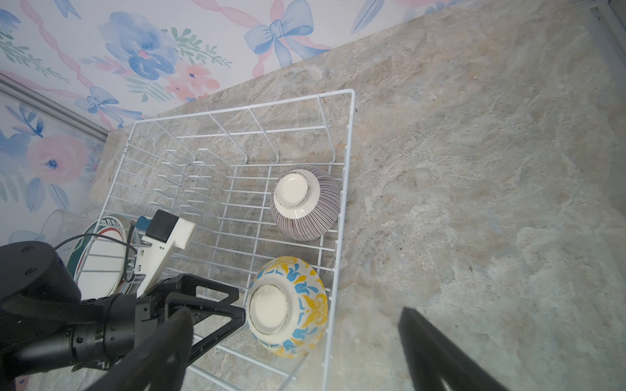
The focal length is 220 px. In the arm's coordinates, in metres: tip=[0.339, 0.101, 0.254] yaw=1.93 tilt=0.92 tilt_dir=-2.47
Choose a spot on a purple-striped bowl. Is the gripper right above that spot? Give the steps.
Purple-striped bowl: pixel (304, 203)
Where the gripper would land: (359, 300)
Error right in the image ~ -0.050 m
Error up in the image ~ 0.113 m
Image right, in the arm's axes = (cos(yaw), sin(yaw)) = (cos(1.93), sin(1.93)) = (-0.352, 0.936)
Image up, in the arm's axes = (-sin(yaw), cos(yaw)) = (-0.936, -0.352)
Move = error right * image right + error up * image up = -0.050 * (-0.352, 0.936) + 0.113 * (-0.936, -0.352) = (-0.088, -0.087) m
Goal = tip + move = (0.339, 0.101) + (-0.088, -0.087) = (0.251, 0.014) m
Distance to move = sqrt((-0.088)**2 + (-0.087)**2) = 0.124 m
Lined up (within 0.02 m)? 0.124 >= 0.02, so no
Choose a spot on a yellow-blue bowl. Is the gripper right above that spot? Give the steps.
Yellow-blue bowl: pixel (287, 304)
Where the gripper would land: (359, 300)
Error right in the image ~ -0.073 m
Error up in the image ~ -0.001 m
Image right, in the arm's axes = (cos(yaw), sin(yaw)) = (cos(1.93), sin(1.93)) = (-0.352, 0.936)
Image up, in the arm's axes = (-sin(yaw), cos(yaw)) = (-0.936, -0.352)
Move = error right * image right + error up * image up = -0.073 * (-0.352, 0.936) + (-0.001) * (-0.936, -0.352) = (0.027, -0.068) m
Goal = tip + move = (0.339, 0.101) + (0.027, -0.068) = (0.366, 0.033) m
Distance to move = sqrt(0.027**2 + (-0.068)**2) = 0.073 m
Lined up (within 0.02 m)? 0.073 >= 0.02, so no
